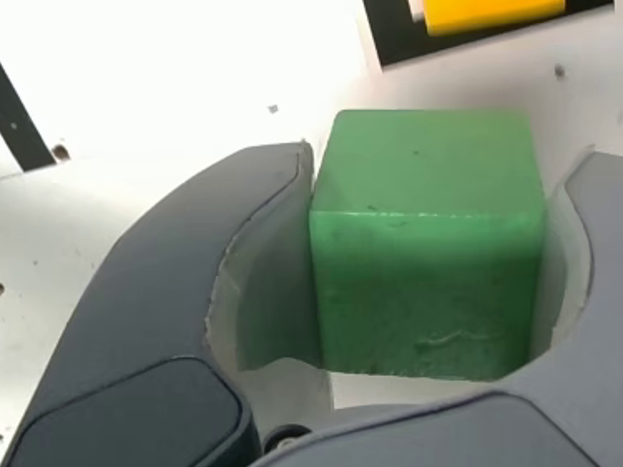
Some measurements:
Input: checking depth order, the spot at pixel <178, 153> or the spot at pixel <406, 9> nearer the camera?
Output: the spot at pixel <406, 9>
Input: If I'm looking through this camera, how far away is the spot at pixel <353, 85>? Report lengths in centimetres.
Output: 28.8 cm
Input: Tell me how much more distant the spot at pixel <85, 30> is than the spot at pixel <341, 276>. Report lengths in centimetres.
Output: 17.3 cm
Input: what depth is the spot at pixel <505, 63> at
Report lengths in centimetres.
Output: 27.6 cm
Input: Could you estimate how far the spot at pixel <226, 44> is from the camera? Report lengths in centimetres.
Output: 28.4 cm
